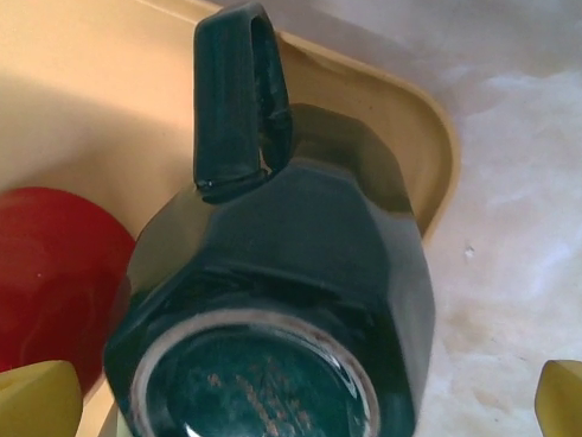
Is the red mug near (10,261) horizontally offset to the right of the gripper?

Nope.

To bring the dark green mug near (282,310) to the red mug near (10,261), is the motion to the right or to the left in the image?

Left.

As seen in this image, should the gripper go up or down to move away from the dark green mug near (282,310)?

Down.

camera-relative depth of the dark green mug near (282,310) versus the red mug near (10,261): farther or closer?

Closer.

